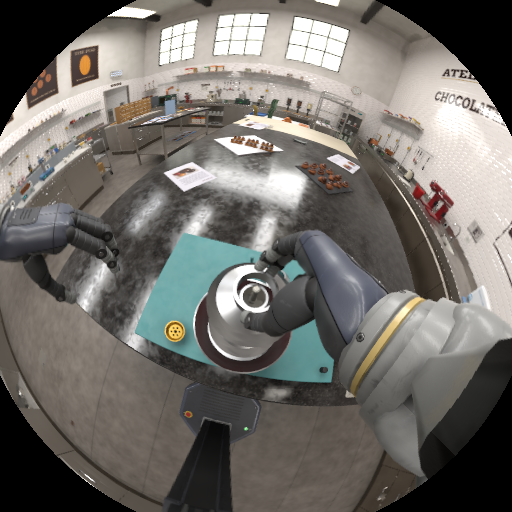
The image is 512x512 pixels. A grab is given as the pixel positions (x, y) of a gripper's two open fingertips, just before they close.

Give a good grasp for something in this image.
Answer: [[170, 344], [182, 320]]

